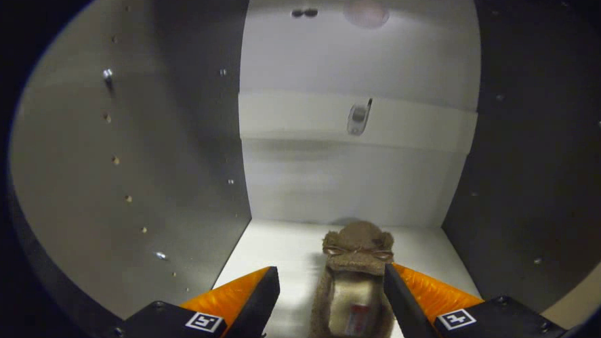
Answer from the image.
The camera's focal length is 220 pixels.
The Euclidean distance from the surface at (194, 157) to the small metal fitting at (359, 118) measures 0.210 meters.
From the lens, the back panel at (355, 60) is about 0.252 meters away.
The camera sees the small metal fitting at (359, 118) at a depth of 0.282 meters.
